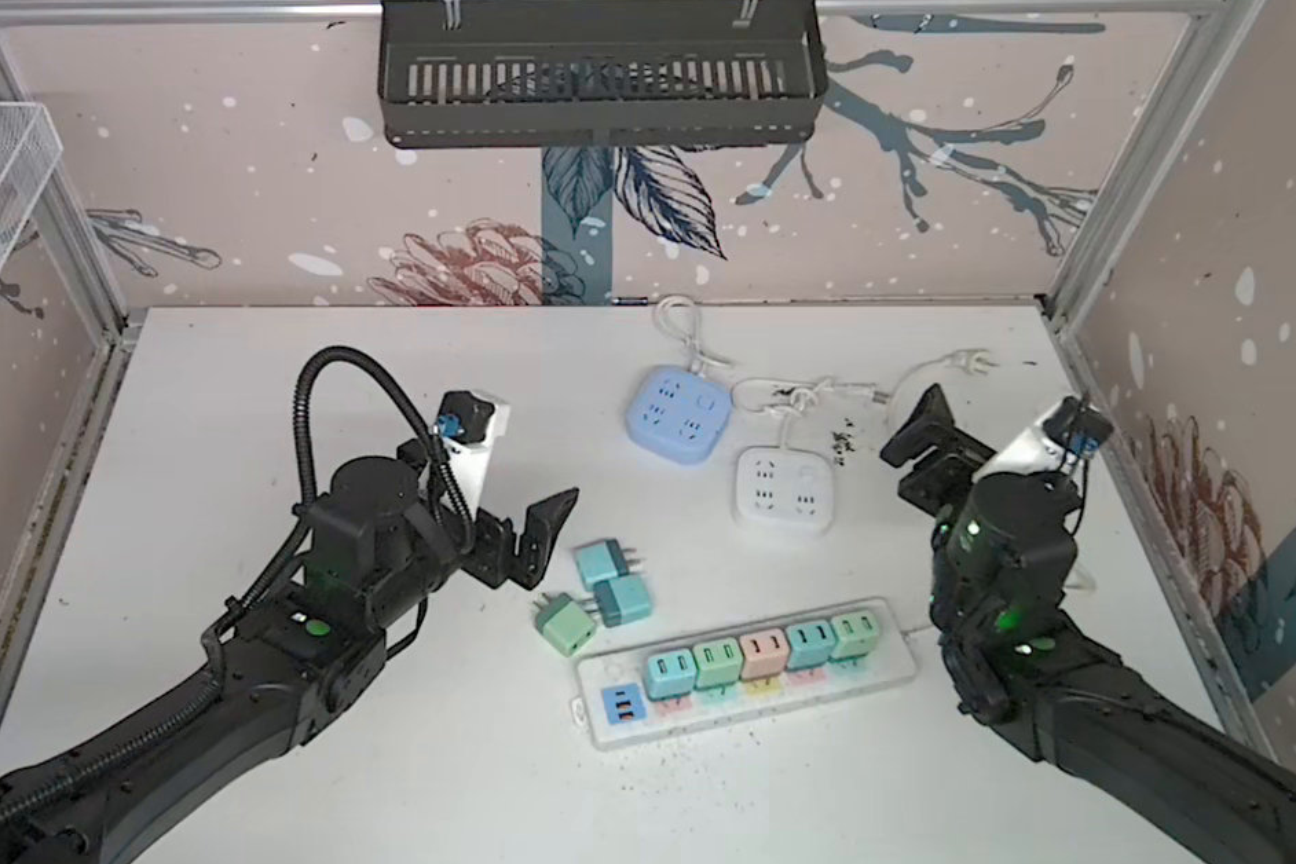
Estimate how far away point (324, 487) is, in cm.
62.9
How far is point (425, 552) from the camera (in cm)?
70.3
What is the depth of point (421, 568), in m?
0.699
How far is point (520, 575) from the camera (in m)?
0.756
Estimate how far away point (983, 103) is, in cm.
107.0
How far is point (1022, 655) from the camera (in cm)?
64.7
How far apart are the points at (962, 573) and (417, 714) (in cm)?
48.8
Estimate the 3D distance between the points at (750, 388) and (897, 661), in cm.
35.6
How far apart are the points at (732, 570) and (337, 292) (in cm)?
60.1
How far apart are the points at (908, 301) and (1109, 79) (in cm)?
34.4
